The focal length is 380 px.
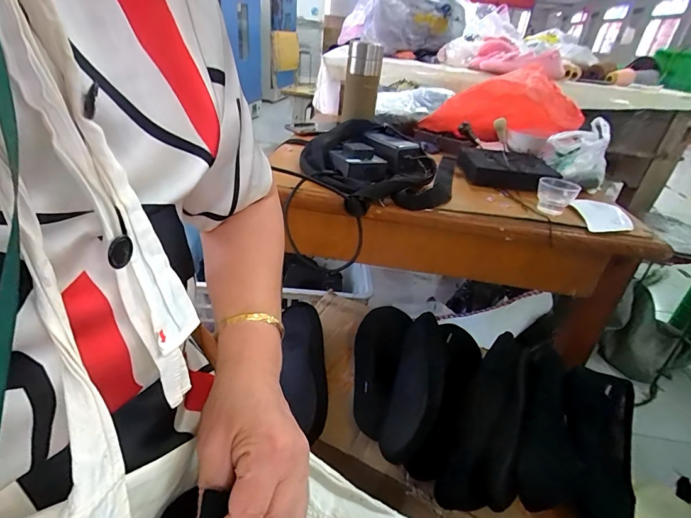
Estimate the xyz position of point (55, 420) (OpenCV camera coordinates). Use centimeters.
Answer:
(-13.4, 7.4, 17.6)

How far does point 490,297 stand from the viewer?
115.0cm

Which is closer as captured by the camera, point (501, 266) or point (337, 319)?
point (501, 266)

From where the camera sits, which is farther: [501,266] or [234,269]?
[501,266]

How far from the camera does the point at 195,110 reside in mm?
216

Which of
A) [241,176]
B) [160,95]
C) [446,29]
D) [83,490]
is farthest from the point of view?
[446,29]

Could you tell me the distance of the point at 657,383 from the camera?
108.3 centimetres

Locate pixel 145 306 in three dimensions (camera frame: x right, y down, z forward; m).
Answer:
(-0.099, 0.024, 0.189)

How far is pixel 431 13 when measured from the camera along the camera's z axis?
4.302 feet

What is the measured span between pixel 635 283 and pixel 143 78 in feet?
4.374

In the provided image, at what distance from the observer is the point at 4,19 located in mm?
131

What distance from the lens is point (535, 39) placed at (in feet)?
6.233

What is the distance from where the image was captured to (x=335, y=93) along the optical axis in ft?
3.540

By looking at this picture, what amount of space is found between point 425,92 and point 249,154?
80.7 centimetres

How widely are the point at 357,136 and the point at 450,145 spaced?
0.228 meters

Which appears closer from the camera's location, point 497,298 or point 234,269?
point 234,269

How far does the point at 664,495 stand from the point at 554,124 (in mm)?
823

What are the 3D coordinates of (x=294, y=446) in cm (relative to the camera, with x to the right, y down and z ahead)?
(-3.4, 12.5, 25.5)

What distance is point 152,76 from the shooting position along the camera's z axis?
0.652 feet

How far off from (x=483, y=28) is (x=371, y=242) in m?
1.834

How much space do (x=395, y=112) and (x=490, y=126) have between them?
0.249 m

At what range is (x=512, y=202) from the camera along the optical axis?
23.60 inches

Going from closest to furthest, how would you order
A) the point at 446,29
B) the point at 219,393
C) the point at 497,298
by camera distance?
1. the point at 219,393
2. the point at 497,298
3. the point at 446,29
